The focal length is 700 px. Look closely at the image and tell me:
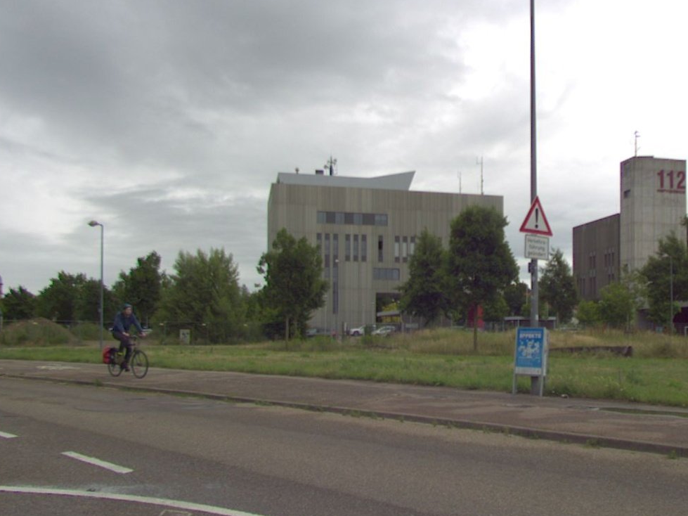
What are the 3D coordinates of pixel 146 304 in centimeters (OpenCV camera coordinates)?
(-1306, 314, 4905)

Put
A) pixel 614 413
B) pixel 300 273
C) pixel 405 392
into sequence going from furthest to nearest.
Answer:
pixel 300 273 > pixel 405 392 > pixel 614 413

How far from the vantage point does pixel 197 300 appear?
64.7m

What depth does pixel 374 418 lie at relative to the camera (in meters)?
10.5

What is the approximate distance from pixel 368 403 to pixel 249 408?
214cm

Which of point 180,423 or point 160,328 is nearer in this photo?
point 180,423

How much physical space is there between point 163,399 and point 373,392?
4413 mm

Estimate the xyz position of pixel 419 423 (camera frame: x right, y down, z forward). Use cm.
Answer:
(110, 232, 989)

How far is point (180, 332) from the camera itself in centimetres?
6512

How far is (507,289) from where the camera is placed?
33.2 m

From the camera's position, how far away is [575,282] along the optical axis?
54.9 meters

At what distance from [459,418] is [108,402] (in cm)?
840

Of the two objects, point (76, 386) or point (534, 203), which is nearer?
point (534, 203)

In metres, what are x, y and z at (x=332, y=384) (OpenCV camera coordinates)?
(-0.23, 2.92, 16.56)

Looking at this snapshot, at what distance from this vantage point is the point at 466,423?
9282 millimetres

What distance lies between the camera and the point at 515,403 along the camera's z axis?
11.9 meters

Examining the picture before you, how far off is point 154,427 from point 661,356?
68.3ft

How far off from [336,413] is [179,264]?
5763cm

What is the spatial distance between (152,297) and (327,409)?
3948 centimetres

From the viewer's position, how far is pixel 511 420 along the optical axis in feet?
30.8

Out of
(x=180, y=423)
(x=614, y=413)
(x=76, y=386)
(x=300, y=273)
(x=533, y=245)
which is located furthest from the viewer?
(x=300, y=273)

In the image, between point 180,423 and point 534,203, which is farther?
point 534,203

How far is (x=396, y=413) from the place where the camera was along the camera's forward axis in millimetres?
10766
